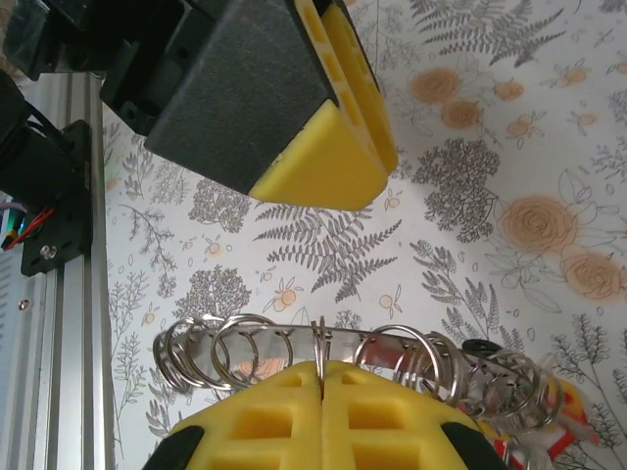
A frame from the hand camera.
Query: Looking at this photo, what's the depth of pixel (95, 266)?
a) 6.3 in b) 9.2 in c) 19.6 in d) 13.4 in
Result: d)
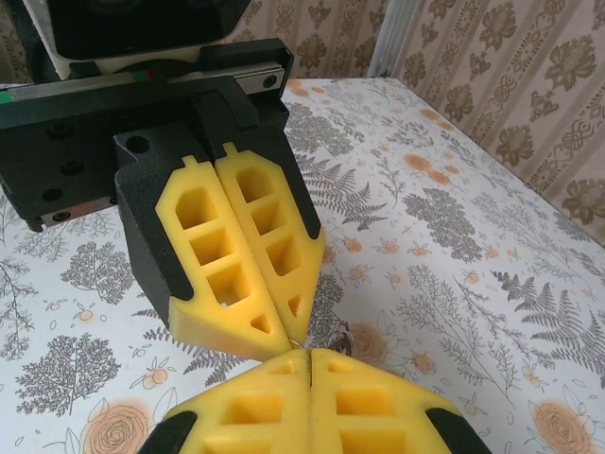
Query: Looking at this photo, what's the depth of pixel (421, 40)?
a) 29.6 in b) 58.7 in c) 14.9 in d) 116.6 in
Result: a)
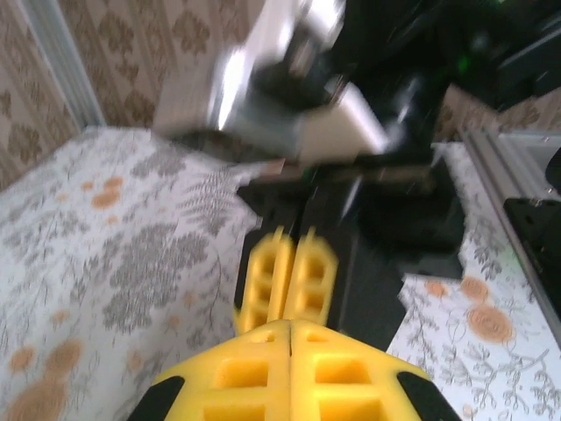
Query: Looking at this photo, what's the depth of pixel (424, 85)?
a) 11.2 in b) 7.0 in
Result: b)
